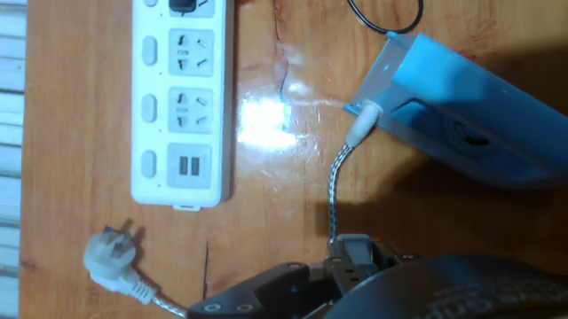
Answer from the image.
Can the camera see the socket right now? (Y/N)
Y
Give the depth of the loose grey-white plug relative to the camera. Give it in mm. Tell me briefly.
317 mm from the camera.
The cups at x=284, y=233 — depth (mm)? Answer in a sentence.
I can't find the cups in this picture.
